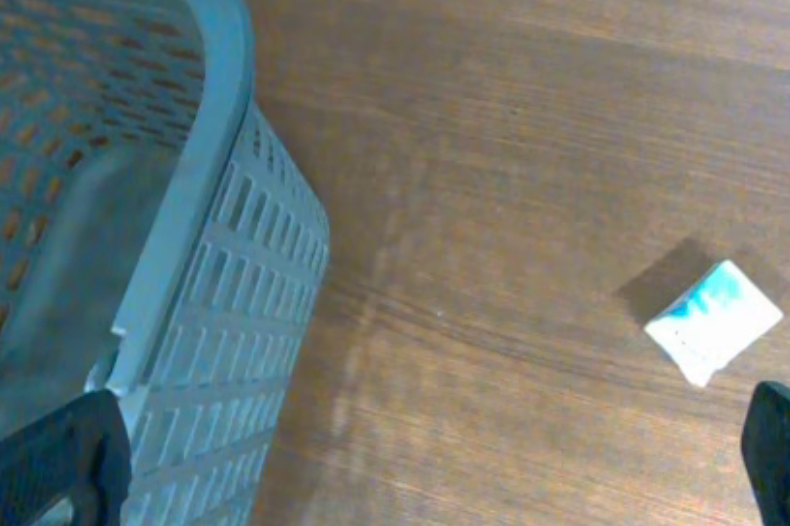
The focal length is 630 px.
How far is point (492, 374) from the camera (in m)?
0.461
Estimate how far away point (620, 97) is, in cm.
50.7
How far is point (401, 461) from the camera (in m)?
0.454
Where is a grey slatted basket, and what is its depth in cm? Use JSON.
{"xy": [12, 142], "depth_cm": 46.0}
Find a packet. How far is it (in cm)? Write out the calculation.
Pixel: (713, 316)
Opposite edges: (671, 358), (755, 284)
Span in the image = sqrt((755 - 671)^2 + (358 - 284)^2) = 112 px
True span ≈ 7.6 cm
Depth = focal length * true span / span in the image = 630 * 7.6 / 112 = 42.8 cm
